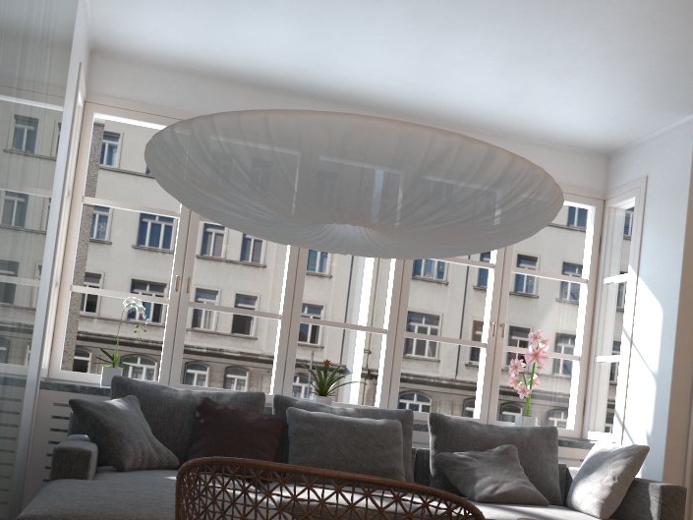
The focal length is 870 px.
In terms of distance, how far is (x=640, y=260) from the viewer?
18.0 ft

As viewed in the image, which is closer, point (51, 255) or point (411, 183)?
point (411, 183)

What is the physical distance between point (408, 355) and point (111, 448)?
5204cm

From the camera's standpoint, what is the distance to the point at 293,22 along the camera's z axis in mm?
4653

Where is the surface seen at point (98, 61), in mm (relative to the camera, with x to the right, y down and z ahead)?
(-1471, -1168, 5360)

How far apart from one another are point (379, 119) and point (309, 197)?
0.38 m

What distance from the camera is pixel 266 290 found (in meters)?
60.2

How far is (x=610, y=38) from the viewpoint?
4400 millimetres

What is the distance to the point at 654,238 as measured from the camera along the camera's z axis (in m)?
5.38

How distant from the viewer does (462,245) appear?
3077mm

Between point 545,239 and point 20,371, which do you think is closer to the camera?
point 20,371

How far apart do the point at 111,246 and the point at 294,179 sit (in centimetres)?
6115

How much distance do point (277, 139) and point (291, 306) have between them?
298 centimetres

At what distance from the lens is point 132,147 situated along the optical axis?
6250 centimetres

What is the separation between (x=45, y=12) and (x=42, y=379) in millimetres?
2266

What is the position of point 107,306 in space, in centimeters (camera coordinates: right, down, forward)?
(-1665, 325, 6084)

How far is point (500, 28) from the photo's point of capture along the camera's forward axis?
4444 mm

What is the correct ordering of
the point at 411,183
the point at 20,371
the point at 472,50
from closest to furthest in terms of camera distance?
the point at 411,183, the point at 20,371, the point at 472,50

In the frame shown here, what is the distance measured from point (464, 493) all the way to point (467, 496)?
3 cm

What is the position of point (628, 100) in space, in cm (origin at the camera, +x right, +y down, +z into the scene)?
(162, -91, 513)

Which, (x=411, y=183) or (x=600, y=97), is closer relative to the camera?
(x=411, y=183)

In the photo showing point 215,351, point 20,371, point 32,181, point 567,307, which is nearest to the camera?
point 32,181

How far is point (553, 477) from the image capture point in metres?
4.93
